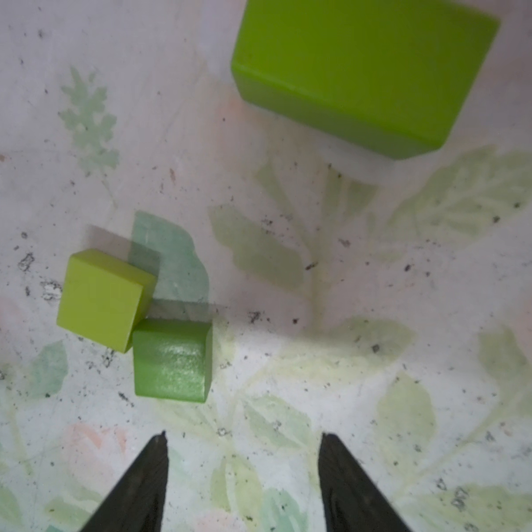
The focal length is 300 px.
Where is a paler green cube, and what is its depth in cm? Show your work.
Position in the image: (173, 357)
Endpoints: (133, 358), (212, 362)
Size in pixels = √((212 - 133)² + (362 - 358)²) = 79 px
True size ≈ 3.2 cm
Distance from the camera = focal length × true size / size in pixels = 300 × 3.2 / 79 = 12.2 cm
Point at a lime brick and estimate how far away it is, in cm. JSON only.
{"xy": [108, 291], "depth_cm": 11.4}
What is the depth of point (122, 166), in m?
0.117
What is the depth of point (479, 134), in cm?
10.2
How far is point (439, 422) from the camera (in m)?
0.130
